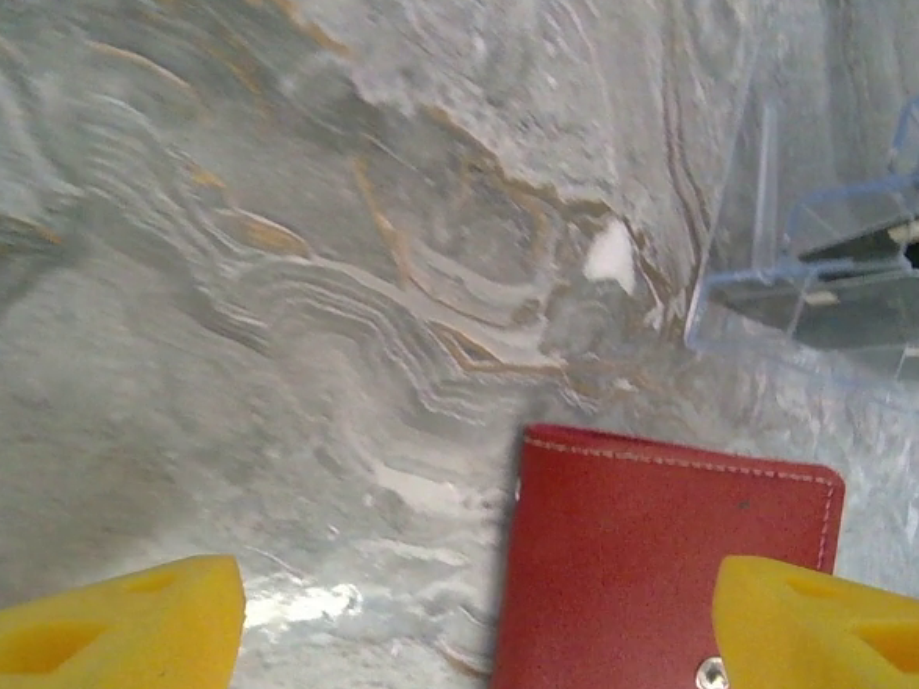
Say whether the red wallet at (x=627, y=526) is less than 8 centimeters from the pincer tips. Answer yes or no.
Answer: Yes
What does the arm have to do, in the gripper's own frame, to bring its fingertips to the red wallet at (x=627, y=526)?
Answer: Right by 3.5 centimeters; down by 2.4 centimeters; forward by 4.3 centimeters
